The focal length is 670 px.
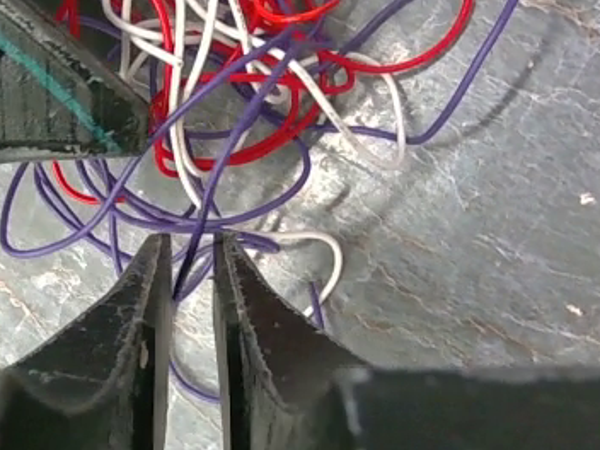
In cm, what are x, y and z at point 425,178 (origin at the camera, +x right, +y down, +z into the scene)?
(3.1, -1.2, 17.6)

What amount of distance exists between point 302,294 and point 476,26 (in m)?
0.083

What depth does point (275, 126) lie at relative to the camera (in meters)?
0.183

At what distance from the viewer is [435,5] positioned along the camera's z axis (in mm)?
172

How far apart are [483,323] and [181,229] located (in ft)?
0.281

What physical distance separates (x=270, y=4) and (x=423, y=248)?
0.240 feet

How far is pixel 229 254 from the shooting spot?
0.425 ft

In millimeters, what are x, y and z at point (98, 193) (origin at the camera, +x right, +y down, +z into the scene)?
(-64, -10, 206)

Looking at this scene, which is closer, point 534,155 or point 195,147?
point 534,155

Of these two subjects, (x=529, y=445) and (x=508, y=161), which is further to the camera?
(x=508, y=161)

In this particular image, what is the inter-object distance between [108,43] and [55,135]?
6.5 cm

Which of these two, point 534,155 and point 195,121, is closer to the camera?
point 534,155

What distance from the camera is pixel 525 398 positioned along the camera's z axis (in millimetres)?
36

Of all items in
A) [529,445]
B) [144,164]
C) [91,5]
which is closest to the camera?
[529,445]

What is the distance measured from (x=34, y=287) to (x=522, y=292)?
0.506ft

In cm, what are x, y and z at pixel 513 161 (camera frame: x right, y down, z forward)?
(5.1, -1.6, 16.9)

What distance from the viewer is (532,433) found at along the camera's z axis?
3.5 cm

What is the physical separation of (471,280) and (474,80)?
0.162 ft

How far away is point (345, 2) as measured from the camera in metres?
0.180

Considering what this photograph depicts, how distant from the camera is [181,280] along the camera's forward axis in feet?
0.635

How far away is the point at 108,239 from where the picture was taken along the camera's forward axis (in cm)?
21.2

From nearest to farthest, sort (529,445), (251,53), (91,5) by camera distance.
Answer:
(529,445), (251,53), (91,5)

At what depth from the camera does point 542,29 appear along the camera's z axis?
164mm
